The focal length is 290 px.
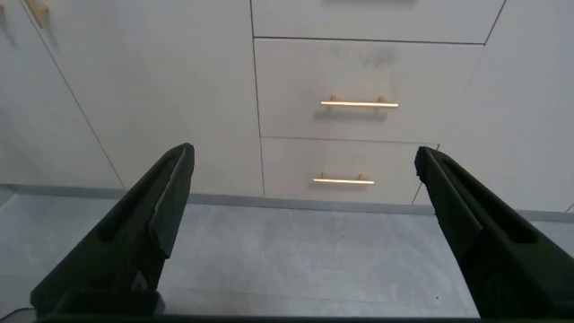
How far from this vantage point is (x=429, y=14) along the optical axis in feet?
1.602

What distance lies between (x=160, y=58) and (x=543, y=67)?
721 mm

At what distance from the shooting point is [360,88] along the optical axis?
1.930ft

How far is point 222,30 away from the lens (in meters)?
0.522

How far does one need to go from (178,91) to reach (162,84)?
32 millimetres

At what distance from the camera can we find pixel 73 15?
516 millimetres

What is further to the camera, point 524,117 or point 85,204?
point 85,204

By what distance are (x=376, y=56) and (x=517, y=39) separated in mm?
240

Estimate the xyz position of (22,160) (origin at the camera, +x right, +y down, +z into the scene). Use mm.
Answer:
(-717, 0, 794)

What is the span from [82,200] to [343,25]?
2.975 ft

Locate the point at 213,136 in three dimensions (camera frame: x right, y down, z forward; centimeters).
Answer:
(-17.1, -5.6, 70.0)

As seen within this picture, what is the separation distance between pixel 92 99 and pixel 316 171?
1.782ft

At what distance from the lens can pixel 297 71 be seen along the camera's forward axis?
22.43 inches

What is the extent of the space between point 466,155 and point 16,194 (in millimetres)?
1310

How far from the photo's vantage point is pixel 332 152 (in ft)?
2.339

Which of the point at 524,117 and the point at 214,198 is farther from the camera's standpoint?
the point at 214,198

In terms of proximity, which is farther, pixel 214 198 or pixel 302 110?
pixel 214 198

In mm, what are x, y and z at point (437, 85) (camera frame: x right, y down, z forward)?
(298, -147, 576)

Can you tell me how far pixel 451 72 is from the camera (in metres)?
0.555

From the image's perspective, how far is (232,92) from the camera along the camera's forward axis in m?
0.610

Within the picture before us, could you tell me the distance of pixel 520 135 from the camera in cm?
65.2
